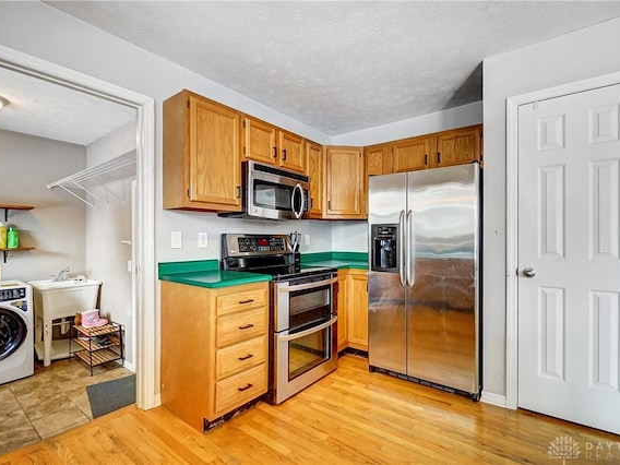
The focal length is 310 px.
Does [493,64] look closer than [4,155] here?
Yes

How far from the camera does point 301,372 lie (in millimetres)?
2439

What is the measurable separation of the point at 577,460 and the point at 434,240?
4.82ft

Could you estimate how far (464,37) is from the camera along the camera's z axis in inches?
78.5

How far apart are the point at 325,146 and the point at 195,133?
1642 millimetres

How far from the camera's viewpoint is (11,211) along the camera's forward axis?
3.54 m

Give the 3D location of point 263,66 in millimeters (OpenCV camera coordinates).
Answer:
(-354, -1288, 2385)

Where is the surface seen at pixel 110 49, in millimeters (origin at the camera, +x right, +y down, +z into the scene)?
(-1294, -1191, 2042)

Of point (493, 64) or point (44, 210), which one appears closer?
point (493, 64)

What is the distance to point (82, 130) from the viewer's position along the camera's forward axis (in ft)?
11.7

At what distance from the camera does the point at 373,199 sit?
2722 millimetres

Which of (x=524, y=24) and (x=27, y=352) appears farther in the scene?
(x=27, y=352)

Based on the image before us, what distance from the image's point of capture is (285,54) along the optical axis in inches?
87.3

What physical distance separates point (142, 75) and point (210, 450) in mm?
2462

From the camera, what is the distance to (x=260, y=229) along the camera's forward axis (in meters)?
3.11

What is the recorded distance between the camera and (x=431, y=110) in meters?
3.26

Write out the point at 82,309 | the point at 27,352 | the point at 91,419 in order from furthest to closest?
1. the point at 82,309
2. the point at 27,352
3. the point at 91,419

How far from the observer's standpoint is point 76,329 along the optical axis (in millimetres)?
3261

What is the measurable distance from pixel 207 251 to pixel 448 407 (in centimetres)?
219

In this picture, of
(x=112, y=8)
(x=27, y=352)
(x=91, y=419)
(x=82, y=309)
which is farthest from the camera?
(x=82, y=309)

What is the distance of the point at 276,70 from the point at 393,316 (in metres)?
2.24

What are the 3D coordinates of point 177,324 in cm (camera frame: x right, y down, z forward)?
(-91, 63, 214)

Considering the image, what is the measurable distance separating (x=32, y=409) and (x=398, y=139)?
4.07 metres
